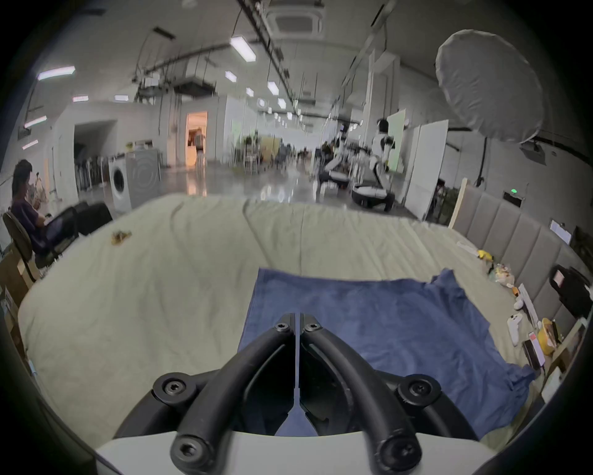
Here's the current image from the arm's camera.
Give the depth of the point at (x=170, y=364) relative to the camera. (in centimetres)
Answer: It's roughly 17.3 centimetres from the lens.
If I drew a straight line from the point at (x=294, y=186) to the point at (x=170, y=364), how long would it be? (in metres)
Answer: I get 3.906 metres.
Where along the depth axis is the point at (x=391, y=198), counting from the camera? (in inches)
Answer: 102.3 inches from the camera.
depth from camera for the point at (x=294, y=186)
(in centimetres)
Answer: 383.4 centimetres from the camera.
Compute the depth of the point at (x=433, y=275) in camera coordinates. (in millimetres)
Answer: Estimated at 444 millimetres.
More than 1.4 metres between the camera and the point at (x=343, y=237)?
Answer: no
